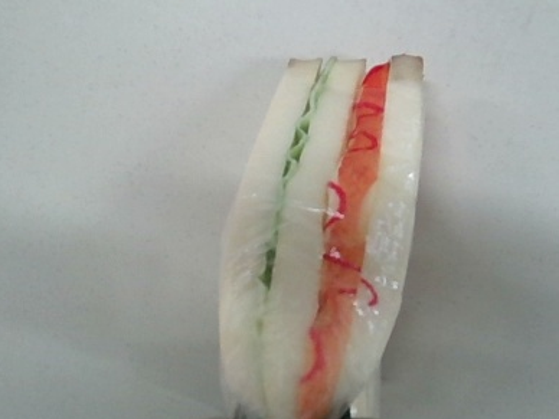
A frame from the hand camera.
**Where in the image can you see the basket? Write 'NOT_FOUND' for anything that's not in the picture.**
NOT_FOUND

**Is there a sandwich in this image?**
Yes

**In this picture, how far from the camera is the spot at pixel (228, 69)? Give it in centimetres. Leave out the unit.**
21

**How far into the scene is the spot at pixel (162, 12), counting from the camera? Give it in centimetres. Leave out the unit.**
21

